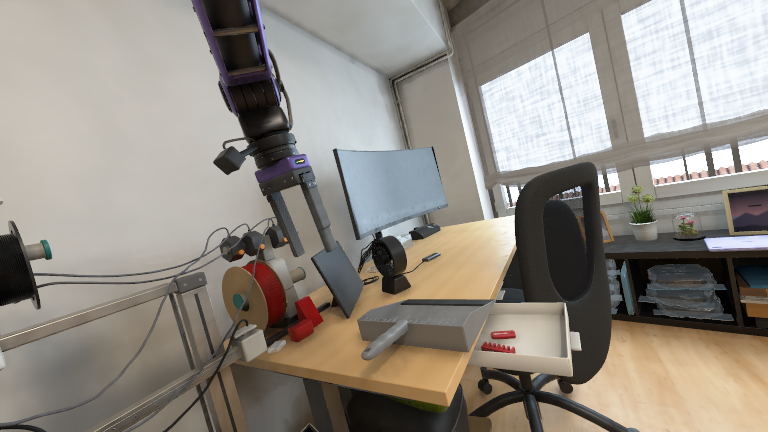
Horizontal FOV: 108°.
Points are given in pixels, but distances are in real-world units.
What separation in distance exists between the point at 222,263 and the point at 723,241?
2229mm

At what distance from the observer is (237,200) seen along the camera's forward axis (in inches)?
38.22

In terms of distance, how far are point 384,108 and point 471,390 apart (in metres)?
1.897

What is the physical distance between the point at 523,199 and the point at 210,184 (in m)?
0.934

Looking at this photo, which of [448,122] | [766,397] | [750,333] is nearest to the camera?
[766,397]

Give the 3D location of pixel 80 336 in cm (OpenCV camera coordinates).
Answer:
(-65.5, 26.0, 60.3)

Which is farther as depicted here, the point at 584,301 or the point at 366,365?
the point at 584,301

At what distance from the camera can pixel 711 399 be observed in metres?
1.061

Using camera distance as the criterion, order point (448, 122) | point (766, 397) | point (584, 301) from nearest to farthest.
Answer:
1. point (584, 301)
2. point (766, 397)
3. point (448, 122)

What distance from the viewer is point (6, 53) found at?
588 mm

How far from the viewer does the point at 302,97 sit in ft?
4.455

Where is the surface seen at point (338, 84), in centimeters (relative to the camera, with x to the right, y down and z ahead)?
(-26.8, -77.6, 165.0)

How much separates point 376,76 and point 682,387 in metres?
2.378

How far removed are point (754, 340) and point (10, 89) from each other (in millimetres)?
2707

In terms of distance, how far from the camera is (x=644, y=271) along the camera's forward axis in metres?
1.837

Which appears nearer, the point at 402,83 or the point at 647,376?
the point at 647,376

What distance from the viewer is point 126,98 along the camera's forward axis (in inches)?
29.62

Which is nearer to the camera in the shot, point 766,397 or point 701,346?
point 766,397

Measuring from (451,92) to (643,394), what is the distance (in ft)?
6.526

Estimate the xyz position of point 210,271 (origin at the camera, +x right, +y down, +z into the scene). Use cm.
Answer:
(-52.9, 16.9, 85.3)

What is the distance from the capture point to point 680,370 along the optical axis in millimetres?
1221

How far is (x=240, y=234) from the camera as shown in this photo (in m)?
0.957

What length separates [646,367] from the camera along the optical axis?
128.2 centimetres
